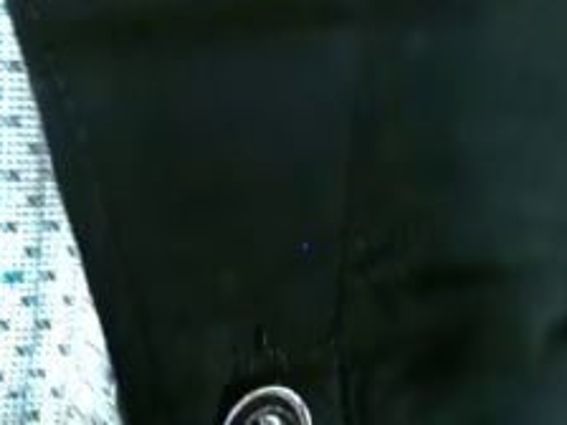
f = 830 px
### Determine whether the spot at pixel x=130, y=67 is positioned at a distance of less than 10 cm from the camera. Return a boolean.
False

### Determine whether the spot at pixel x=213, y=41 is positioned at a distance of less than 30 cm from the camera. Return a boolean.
True

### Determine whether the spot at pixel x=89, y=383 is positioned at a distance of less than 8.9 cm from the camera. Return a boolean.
False

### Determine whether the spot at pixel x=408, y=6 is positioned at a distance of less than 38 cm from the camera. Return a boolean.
True

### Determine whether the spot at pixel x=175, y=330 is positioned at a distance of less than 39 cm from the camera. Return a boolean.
True

